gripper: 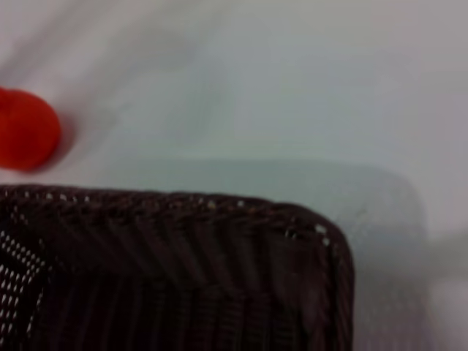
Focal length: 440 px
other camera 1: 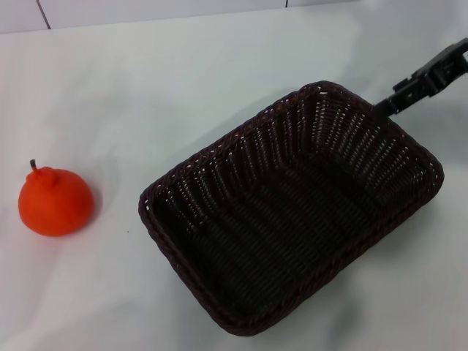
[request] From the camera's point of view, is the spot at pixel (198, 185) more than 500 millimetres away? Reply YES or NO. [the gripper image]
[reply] NO
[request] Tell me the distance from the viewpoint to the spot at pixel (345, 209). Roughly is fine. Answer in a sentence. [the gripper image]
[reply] The range from the camera to the spot at pixel (345, 209) is 320 millimetres.
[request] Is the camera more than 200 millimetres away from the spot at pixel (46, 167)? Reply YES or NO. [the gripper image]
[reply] YES
